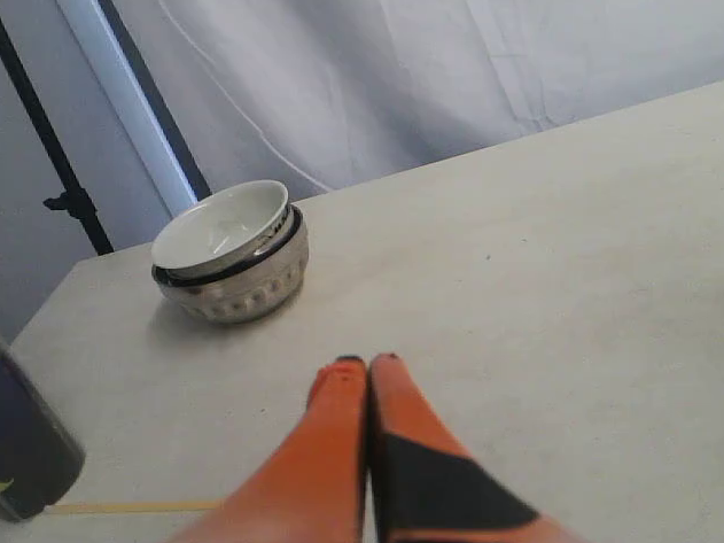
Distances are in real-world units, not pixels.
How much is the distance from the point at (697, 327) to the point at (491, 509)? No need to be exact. 14 inches
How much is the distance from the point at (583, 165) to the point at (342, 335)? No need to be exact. 12 inches
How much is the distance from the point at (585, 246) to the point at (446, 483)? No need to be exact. 17 inches
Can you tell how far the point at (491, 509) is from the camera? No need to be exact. 3 inches
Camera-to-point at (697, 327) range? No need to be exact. 14 inches
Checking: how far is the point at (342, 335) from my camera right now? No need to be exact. 18 inches
